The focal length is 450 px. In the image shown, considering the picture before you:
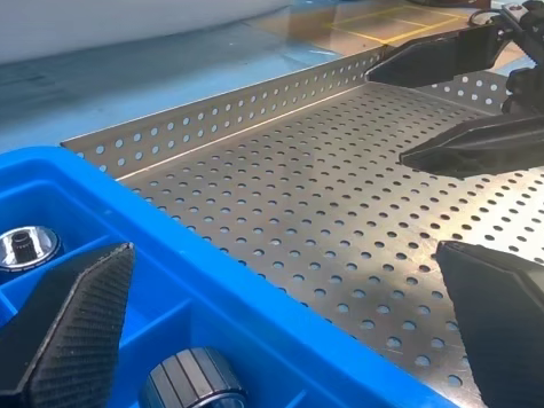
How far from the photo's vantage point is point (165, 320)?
0.547 feet

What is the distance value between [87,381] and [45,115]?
0.374 m

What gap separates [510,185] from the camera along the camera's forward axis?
35.0cm

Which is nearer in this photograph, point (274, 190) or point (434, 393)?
point (434, 393)

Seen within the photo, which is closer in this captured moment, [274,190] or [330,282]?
[330,282]

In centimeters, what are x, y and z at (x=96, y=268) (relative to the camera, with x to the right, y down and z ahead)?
(-3.3, 1.2, 8.2)

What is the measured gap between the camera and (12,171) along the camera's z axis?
0.701 ft

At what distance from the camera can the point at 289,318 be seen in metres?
0.153

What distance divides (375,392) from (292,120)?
320mm

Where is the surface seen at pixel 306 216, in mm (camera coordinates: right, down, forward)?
(22, 8, 295)

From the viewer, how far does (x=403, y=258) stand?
26.9 cm

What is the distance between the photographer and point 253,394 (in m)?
0.167

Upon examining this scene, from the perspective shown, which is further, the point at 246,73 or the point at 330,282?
the point at 246,73

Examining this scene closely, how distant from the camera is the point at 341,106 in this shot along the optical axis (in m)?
0.464

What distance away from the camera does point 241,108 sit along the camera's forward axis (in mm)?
386

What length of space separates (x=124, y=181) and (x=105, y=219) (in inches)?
4.74

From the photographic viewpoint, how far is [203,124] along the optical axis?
36.0cm

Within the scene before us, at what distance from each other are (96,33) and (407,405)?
1.803ft

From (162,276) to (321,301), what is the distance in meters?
0.088

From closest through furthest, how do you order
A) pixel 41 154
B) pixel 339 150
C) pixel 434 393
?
pixel 434 393
pixel 41 154
pixel 339 150

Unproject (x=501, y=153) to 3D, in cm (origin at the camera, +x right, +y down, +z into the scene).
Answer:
(9.9, -2.2, 20.4)

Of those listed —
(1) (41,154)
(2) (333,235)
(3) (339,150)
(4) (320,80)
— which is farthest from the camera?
(4) (320,80)

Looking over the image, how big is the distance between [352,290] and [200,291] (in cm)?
9.9
